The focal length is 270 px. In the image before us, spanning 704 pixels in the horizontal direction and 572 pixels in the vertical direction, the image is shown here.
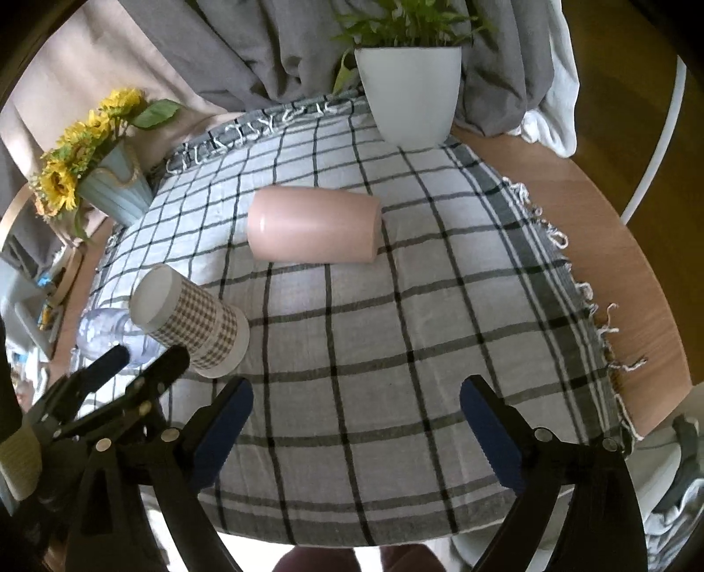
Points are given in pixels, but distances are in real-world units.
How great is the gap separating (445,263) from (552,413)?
0.158 meters

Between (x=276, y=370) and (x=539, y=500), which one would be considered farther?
(x=276, y=370)

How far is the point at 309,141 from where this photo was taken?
15.08 inches

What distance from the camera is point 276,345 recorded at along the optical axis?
22.0 cm

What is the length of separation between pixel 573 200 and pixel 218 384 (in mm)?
461

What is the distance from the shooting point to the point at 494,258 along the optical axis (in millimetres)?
225

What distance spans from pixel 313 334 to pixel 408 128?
0.291 meters

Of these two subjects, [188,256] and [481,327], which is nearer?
[481,327]

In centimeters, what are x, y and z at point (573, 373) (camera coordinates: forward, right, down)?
(16.2, 17.6, 5.8)

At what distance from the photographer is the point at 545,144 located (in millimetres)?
314

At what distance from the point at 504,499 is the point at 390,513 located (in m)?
0.083

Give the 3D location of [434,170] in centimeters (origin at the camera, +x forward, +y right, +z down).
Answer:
(29.7, 9.6, -16.3)

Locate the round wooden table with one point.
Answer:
[616,246]

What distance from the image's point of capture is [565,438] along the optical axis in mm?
141

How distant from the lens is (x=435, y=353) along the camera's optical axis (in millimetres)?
195

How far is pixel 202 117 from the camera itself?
0.404m

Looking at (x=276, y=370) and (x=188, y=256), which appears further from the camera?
(x=188, y=256)

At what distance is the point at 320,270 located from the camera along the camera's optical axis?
9.85 inches
